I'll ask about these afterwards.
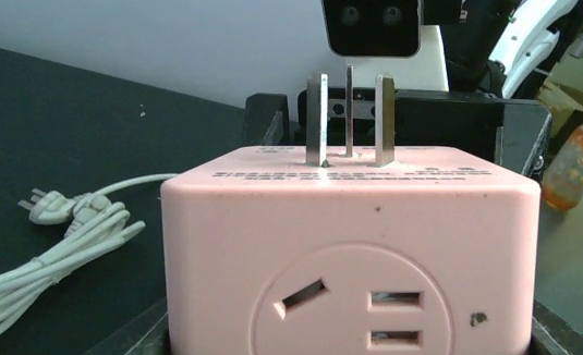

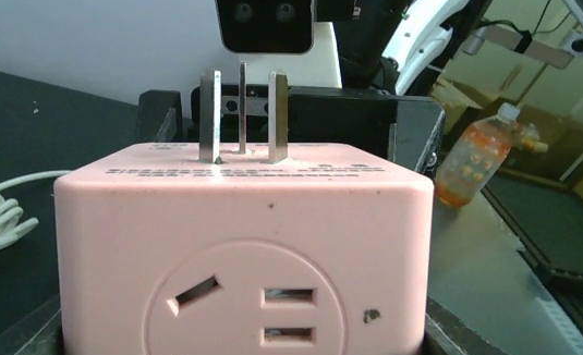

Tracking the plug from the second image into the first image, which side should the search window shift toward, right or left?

right

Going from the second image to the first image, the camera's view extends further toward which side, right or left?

left

